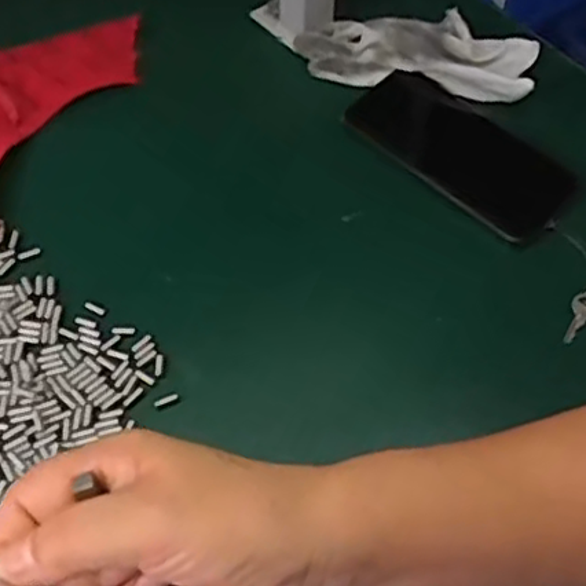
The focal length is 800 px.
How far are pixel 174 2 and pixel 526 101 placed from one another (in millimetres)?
302

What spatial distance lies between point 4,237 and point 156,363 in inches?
5.38

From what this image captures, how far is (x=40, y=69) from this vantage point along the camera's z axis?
0.58 metres

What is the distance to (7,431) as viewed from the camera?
447 millimetres

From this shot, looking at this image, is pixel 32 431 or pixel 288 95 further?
pixel 288 95

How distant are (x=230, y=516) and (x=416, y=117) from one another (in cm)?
41.1

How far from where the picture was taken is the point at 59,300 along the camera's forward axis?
1.608 feet

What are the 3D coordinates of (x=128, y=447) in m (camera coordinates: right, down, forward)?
(-0.061, 0.057, 0.299)

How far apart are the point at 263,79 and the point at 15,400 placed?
29.6cm

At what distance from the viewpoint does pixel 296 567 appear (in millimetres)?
288

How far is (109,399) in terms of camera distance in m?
0.46

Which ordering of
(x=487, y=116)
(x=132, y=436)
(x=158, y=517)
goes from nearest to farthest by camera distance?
(x=158, y=517) < (x=132, y=436) < (x=487, y=116)

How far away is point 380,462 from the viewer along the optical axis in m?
0.32

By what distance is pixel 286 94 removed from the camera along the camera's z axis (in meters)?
0.59

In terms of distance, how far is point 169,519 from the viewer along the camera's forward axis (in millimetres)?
272

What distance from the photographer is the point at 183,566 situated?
0.27 meters

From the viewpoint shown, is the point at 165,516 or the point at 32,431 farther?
the point at 32,431

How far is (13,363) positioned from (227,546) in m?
0.24

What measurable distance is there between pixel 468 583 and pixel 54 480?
0.17 m

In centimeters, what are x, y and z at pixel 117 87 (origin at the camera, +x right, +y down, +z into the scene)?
(-12.8, -15.1, 59.5)

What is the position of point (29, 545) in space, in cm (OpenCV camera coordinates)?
(-9.0, 8.6, 27.8)

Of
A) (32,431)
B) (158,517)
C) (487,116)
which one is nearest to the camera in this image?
(158,517)

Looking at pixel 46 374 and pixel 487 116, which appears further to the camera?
pixel 487 116
